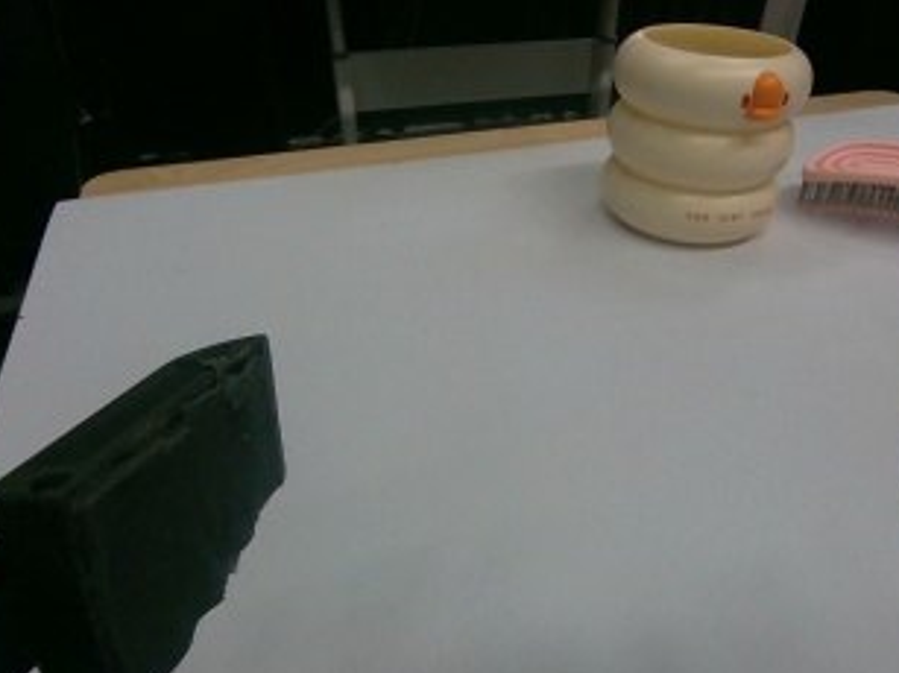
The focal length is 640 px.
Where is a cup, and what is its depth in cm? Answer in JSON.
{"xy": [713, 80], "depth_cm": 30.2}
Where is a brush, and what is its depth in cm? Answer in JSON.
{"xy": [882, 179], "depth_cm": 37.7}
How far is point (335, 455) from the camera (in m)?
0.221
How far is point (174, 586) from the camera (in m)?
0.066
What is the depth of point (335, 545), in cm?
19.2
